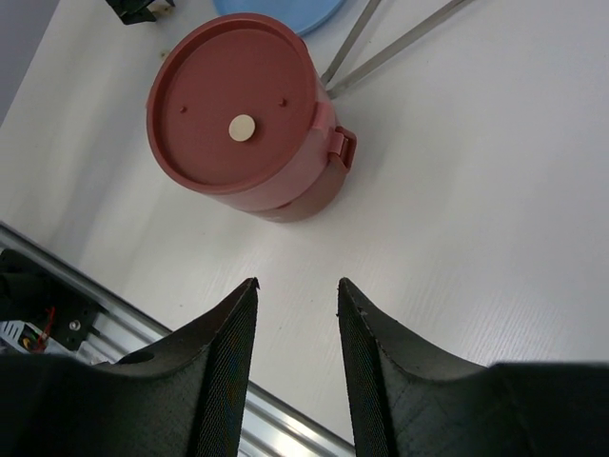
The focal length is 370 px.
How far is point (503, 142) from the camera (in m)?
0.379
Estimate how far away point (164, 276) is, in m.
0.474
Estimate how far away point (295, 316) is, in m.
0.417
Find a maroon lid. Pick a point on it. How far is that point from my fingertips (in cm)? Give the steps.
Where the fingertips would meet: at (295, 282), depth ≈ 14.9 cm
Maroon lid: at (242, 64), depth ≈ 29.5 cm
Forward = object depth - fingertip depth = 29.5 - 14.9 = 14.6 cm
Right of the fingertips ≈ -4.6 cm
Down from the fingertips ≈ -15.3 cm
Straight-line distance = √(forward² + right² + down²) = √(14.6² + (-4.6)² + (-15.3)²) = 21.6 cm
